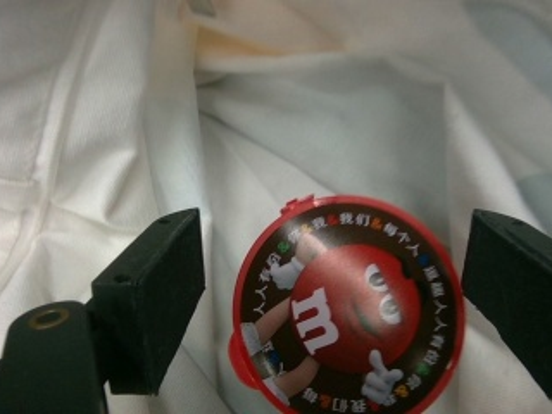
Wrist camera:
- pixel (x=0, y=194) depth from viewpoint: 14.1 cm.
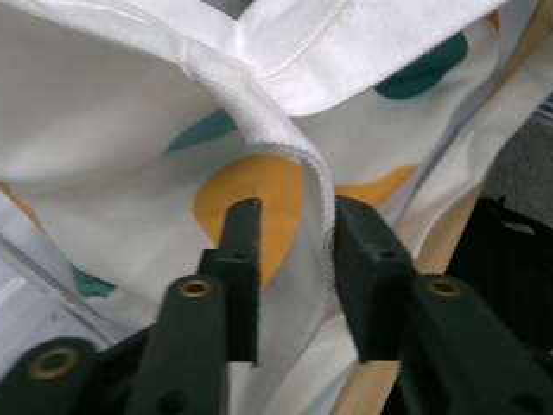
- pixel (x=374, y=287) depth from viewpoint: 7.7 cm.
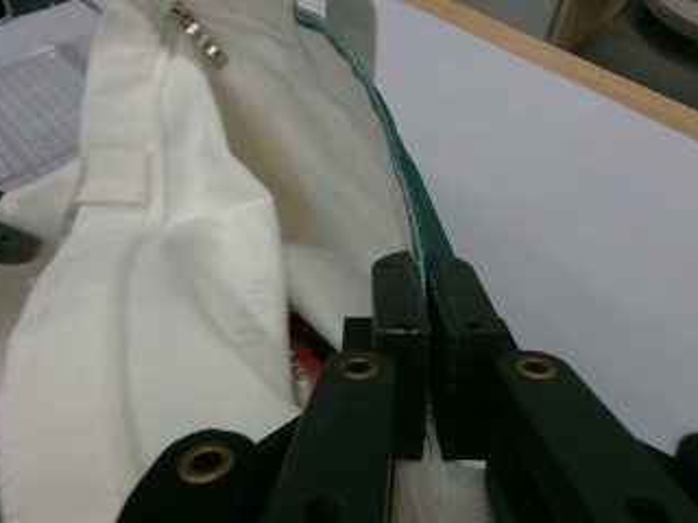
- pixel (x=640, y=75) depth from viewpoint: 142.9 cm.
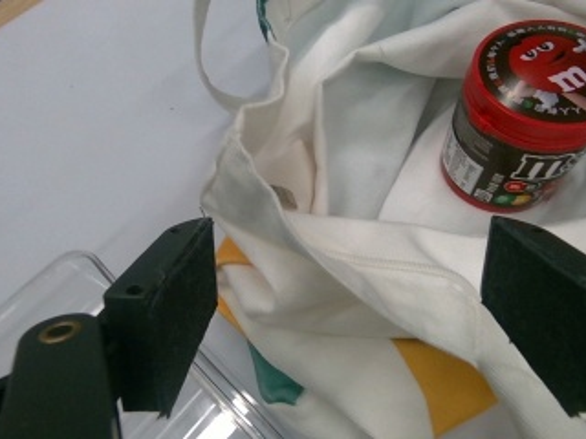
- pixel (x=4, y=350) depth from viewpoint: 21.5 cm.
